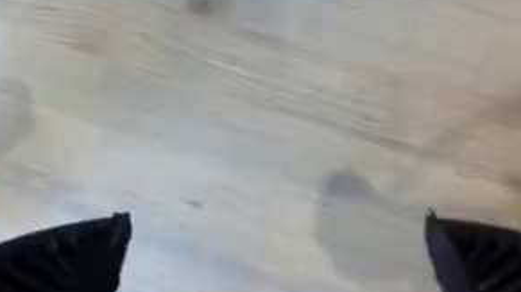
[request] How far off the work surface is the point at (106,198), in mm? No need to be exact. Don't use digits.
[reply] zero millimetres
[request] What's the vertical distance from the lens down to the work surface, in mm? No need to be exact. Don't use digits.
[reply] four hundred two millimetres
